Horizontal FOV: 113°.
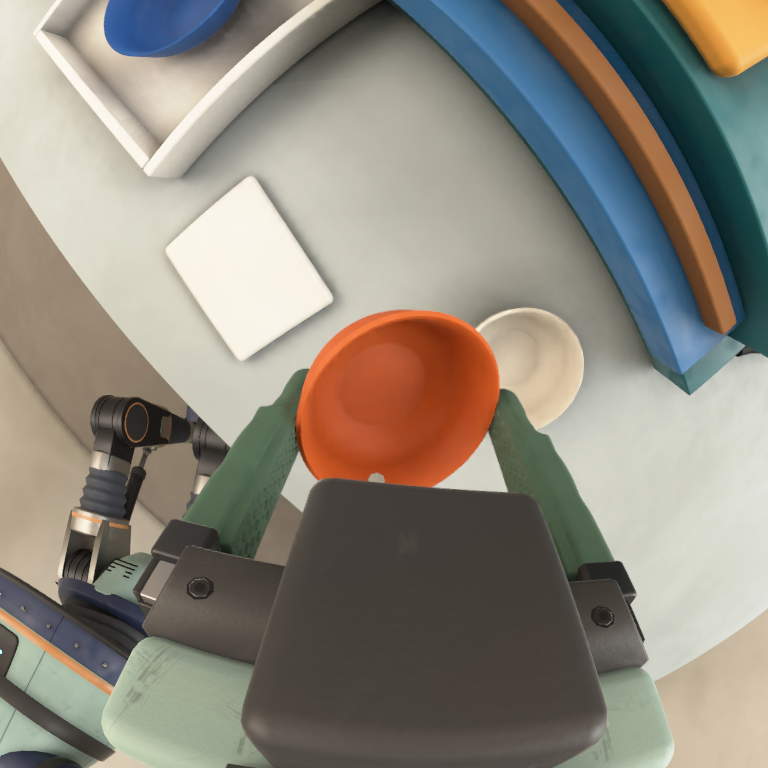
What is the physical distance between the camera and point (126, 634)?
17.57 inches

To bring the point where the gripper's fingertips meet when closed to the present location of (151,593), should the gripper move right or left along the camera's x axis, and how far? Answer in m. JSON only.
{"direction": "left", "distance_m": 0.052}

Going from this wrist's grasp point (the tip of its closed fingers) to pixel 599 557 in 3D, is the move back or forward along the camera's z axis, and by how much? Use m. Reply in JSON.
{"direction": "back", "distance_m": 0.093}

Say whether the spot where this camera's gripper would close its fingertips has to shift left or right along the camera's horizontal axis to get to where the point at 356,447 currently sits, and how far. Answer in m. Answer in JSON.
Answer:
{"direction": "left", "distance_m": 0.021}

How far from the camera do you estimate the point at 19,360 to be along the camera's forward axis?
1163mm

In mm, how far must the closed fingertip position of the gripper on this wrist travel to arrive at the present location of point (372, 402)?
15

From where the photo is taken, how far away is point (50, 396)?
1222mm

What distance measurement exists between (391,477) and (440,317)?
2.89 inches

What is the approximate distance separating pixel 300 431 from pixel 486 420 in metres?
0.075

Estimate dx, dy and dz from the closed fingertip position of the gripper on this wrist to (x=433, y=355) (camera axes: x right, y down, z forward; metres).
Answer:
(0.012, -0.017, -0.008)

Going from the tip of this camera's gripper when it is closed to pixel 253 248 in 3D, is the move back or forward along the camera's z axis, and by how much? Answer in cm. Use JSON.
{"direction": "forward", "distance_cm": 10.4}

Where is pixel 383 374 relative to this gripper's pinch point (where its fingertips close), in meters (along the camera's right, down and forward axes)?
(-0.009, -0.009, -0.009)

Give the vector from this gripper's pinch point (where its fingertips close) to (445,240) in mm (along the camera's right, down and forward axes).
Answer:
(37, -112, 105)

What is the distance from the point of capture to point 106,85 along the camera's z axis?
210mm

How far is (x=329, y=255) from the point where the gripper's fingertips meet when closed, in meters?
0.162

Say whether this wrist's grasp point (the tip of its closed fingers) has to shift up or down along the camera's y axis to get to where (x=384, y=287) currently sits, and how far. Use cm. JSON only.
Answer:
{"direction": "up", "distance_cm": 7.9}

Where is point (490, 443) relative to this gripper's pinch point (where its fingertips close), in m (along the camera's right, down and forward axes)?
(0.088, 0.049, 0.174)

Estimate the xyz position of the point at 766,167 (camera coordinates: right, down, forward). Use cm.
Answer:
(19.8, -11.2, 10.8)

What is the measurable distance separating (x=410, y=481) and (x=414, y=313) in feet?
0.246

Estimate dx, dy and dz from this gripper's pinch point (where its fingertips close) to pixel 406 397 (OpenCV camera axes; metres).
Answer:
(0.001, 0.000, 0.000)
